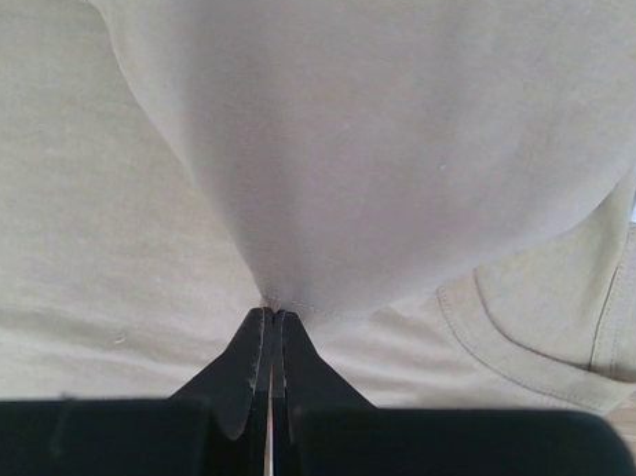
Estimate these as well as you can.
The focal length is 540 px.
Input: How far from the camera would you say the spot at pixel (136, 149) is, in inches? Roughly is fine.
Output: 8 in
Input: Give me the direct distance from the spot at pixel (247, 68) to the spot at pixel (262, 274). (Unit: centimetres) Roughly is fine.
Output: 8 cm
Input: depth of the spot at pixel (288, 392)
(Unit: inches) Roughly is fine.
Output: 3 in
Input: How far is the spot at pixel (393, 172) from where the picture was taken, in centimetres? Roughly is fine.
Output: 21 cm
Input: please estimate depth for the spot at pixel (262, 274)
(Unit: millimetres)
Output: 223 mm
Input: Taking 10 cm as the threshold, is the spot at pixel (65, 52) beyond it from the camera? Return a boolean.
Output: true
